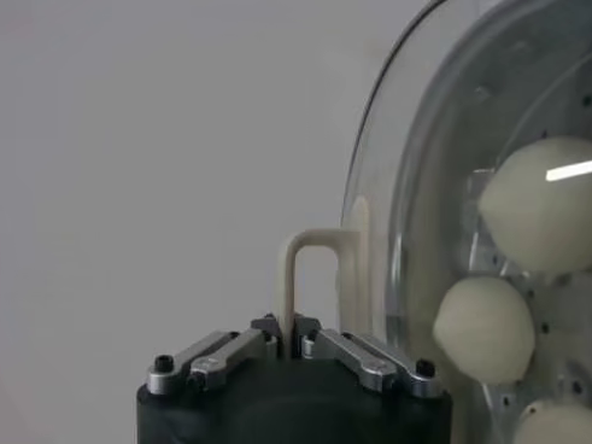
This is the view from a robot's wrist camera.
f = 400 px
Guess how far the point at x=586, y=263 is from the lens. Answer in centimetres. Round it. Number only. 21
Estimate, in the real 3D scene, the distance from the point at x=586, y=263 to the point at x=222, y=210. Answer in centimetres. Round it. Number only. 41
Which lies at a shorter distance from the camera: the point at x=446, y=309 or the point at x=222, y=210? point at x=446, y=309
I'm wondering how far the point at x=103, y=229 is from the point at x=48, y=221. Answer in centimetres. Round it. Number only. 7
So how far away from us is the point at x=48, y=221 in this picture (centimetres)? Round it. Number only. 51
